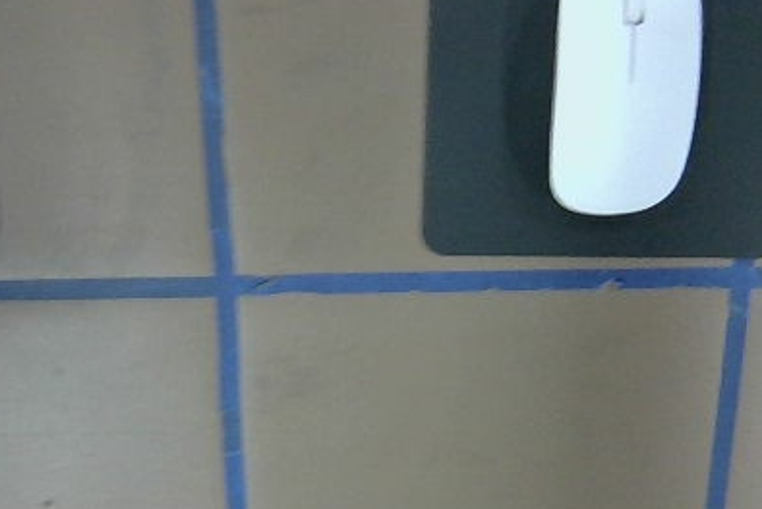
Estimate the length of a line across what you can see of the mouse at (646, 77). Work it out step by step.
Real size ~ 5.9 cm
Edge pixels: (556, 72), (699, 80)
Size in the image = sqrt((699 - 556)**2 + (80 - 72)**2) = 143 px
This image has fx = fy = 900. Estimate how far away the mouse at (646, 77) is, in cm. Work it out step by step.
Depth = focal length * real size / size in the image = 900 * 5.9 / 143 = 37.1 cm
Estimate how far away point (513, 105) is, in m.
0.390
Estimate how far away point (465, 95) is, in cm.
38.8
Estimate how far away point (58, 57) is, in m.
0.381
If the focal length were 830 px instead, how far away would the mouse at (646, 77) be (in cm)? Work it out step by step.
Depth = focal length * real size / size in the image = 830 * 5.9 / 143 = 34.2 cm
